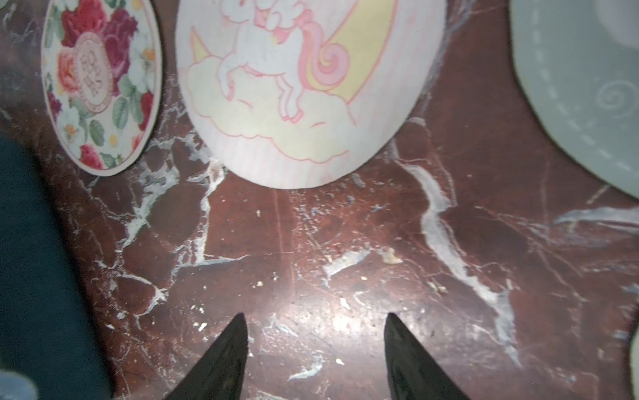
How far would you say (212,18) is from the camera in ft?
0.52

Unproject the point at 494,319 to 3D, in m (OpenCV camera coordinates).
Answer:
(0.095, 0.060, 0.118)

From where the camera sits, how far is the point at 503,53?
0.10 metres

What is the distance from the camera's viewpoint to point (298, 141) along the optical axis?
14.4cm

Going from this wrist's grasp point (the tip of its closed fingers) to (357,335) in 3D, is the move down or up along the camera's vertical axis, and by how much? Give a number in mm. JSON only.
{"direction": "down", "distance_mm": 34}

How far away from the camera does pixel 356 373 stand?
0.491ft

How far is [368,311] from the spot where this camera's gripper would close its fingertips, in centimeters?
6.0

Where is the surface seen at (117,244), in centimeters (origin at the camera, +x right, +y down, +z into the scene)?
(-20.0, 4.5, 22.9)

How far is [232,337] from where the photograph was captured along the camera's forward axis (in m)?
0.08

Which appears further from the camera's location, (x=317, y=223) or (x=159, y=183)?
(x=159, y=183)

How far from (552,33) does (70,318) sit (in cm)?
43.0

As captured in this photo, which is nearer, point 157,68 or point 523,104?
point 523,104

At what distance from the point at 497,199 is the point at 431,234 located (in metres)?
0.04

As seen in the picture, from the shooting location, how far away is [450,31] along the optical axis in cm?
11.2

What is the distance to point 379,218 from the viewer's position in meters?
0.13

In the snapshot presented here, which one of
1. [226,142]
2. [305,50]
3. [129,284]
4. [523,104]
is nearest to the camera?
[523,104]

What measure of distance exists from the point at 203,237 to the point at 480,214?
0.628ft

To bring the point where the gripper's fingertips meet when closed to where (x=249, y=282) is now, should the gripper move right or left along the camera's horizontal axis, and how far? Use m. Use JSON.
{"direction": "left", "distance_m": 0.050}

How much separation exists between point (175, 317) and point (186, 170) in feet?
0.42

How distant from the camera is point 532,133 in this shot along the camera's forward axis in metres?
0.10

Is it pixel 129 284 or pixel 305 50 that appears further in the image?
pixel 129 284

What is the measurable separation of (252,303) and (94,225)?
0.20 m

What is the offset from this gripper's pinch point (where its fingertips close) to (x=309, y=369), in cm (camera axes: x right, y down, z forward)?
(-0.4, 6.6, 6.7)

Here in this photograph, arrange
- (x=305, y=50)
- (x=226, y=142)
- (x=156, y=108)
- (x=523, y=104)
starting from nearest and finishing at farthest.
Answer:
(x=523, y=104), (x=305, y=50), (x=226, y=142), (x=156, y=108)

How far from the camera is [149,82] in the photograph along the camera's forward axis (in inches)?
7.28

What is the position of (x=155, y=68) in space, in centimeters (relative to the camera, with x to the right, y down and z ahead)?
(-12.8, -9.6, 18.1)

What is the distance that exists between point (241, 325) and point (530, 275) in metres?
0.14
